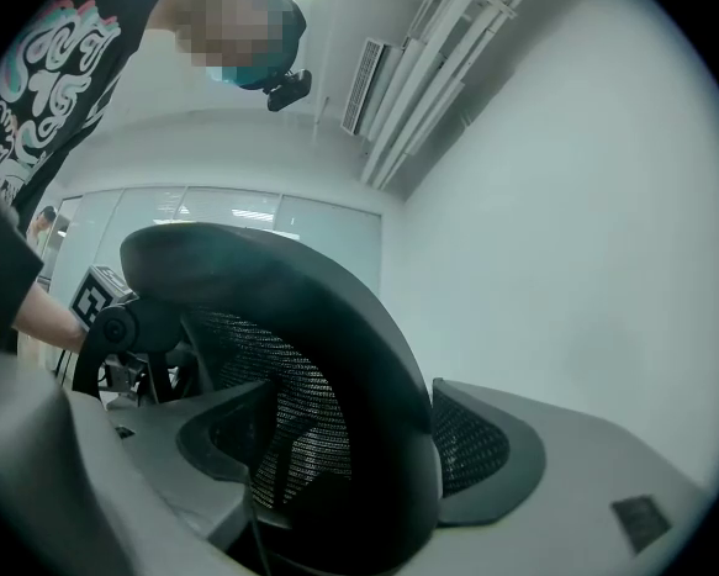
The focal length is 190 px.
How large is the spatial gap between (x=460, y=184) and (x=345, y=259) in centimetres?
113.8

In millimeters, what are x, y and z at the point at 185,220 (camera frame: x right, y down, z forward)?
(-1640, -652, 1311)

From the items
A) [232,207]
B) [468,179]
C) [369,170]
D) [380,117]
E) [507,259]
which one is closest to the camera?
[507,259]

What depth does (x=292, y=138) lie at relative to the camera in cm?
179.8

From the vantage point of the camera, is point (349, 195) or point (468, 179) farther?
point (349, 195)

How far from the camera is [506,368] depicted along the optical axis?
738mm

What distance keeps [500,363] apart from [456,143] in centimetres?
160.3

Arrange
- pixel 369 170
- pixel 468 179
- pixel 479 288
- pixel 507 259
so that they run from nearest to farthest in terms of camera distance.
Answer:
pixel 507 259, pixel 479 288, pixel 468 179, pixel 369 170

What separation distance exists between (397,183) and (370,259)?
1109 millimetres

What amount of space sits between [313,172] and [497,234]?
1.813 m

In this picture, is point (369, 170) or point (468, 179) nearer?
point (468, 179)

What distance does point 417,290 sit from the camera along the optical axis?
1.625m

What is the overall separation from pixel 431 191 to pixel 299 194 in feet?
4.142

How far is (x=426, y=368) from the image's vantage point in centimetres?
133.1

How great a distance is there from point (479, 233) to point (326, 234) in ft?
4.152

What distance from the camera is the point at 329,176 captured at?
6.013 feet

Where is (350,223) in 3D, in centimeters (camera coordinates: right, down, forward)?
(-8.4, -64.2, 180.6)

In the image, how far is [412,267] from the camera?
1.747 m

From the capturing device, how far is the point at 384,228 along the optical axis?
6.226 ft

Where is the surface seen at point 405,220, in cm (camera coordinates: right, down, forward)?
(51.3, -76.0, 199.8)

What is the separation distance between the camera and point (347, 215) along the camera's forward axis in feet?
5.946

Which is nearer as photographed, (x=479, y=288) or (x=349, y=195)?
(x=479, y=288)

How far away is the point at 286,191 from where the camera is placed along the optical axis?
5.442ft
